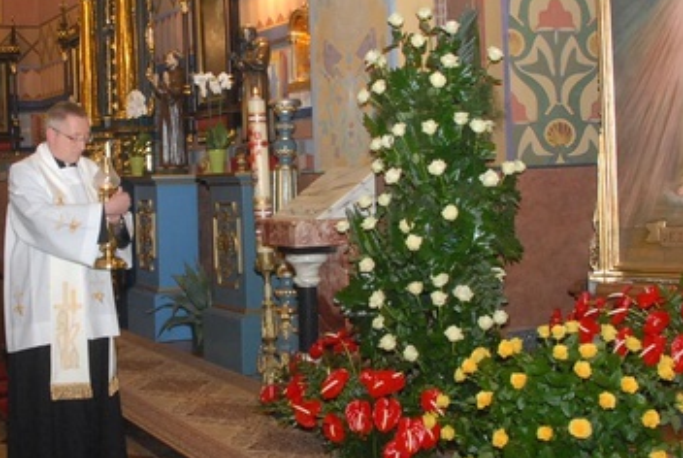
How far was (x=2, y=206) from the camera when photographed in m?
13.7

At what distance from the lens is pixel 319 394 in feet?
15.6

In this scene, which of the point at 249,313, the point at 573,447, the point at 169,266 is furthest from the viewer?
the point at 169,266

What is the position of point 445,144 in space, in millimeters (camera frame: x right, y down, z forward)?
(415, -343, 4543)

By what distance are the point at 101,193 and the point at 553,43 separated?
254cm

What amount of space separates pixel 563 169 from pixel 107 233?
2.47m

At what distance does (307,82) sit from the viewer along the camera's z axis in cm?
716

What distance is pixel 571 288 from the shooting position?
5645 mm

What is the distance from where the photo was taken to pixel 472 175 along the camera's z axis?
460 cm

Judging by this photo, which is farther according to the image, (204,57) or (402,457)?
(204,57)

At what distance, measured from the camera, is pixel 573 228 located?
5.93 m

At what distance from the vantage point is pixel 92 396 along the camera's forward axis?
4.82m

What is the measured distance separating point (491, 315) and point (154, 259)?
13.8ft

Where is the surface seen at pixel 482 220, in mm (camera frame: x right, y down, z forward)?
(554, -39, 4528)

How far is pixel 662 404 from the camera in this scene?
4007mm

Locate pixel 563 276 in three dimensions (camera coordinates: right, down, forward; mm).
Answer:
(1125, 235, 5883)

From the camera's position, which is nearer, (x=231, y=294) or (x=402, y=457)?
(x=402, y=457)

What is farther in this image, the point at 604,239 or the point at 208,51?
the point at 208,51

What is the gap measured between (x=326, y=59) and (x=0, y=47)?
27.9ft

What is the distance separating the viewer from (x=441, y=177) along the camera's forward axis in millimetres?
4540

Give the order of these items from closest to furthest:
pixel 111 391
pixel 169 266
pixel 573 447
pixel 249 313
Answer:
pixel 573 447
pixel 111 391
pixel 249 313
pixel 169 266

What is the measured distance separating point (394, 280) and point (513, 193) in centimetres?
62

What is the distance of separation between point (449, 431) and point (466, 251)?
2.40 ft
